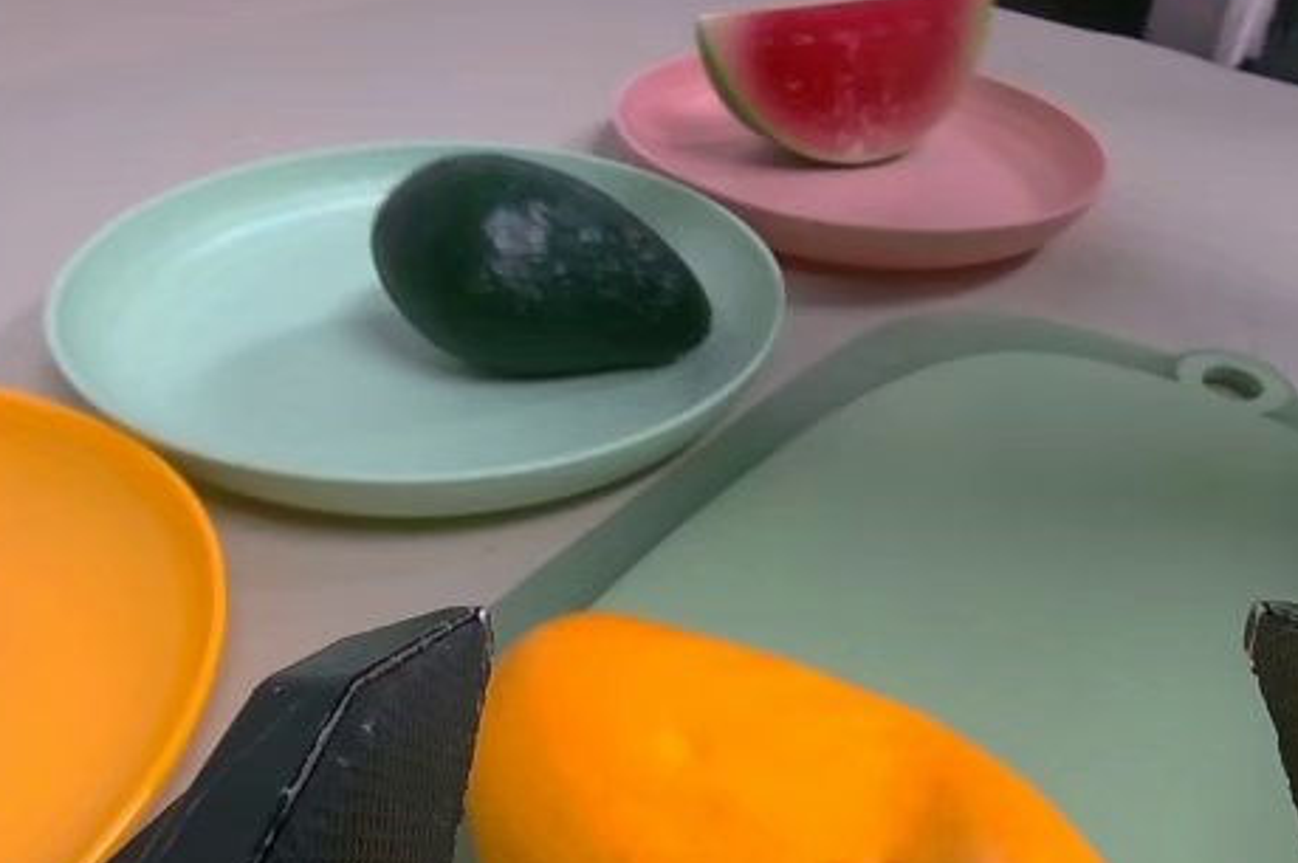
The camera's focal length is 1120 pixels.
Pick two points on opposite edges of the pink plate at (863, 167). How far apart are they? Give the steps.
Physical span: about 16.6 cm
Edge pixels: (633, 152), (1100, 184)
Apparent span = sqrt((1100 - 633)^2 + (184 - 152)^2) = 468 px
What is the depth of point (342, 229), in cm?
34.5
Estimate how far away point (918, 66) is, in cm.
40.2
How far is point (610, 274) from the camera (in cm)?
28.6
